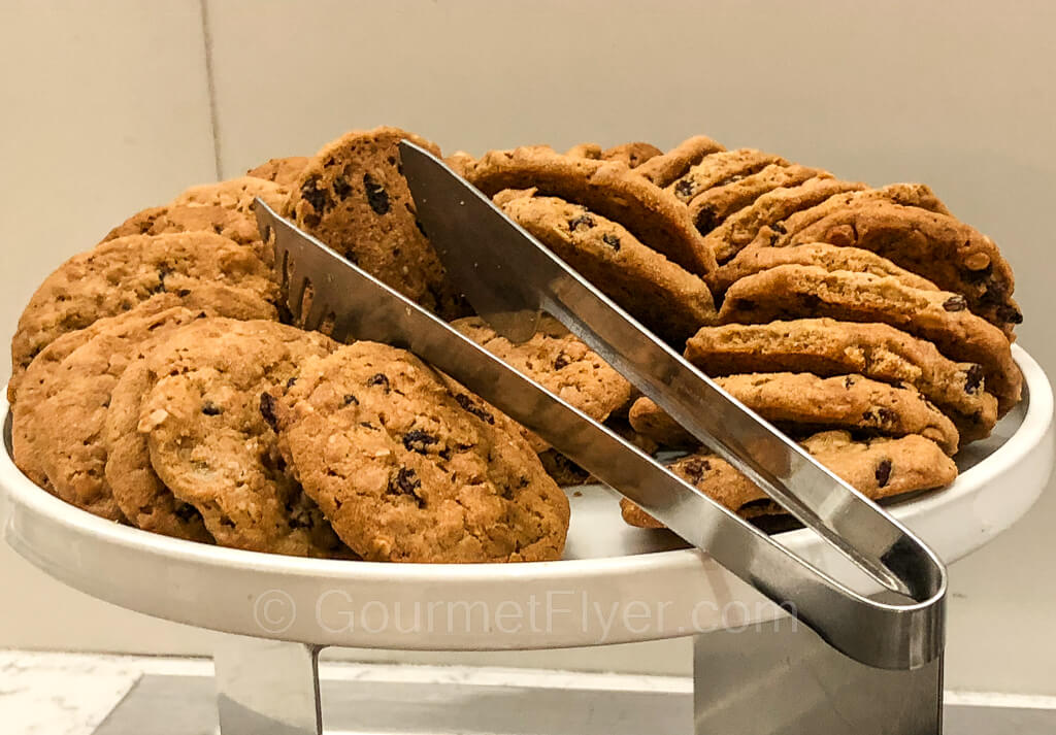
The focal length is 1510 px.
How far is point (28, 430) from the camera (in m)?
0.407
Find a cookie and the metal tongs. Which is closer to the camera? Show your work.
Cookie: at (829, 449), depth ≈ 38.2 cm
Metal tongs: at (611, 458), depth ≈ 33.9 cm
Comparison: 33.9 < 38.2
Closer to the camera: metal tongs
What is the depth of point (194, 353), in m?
0.387
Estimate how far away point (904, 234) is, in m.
0.440
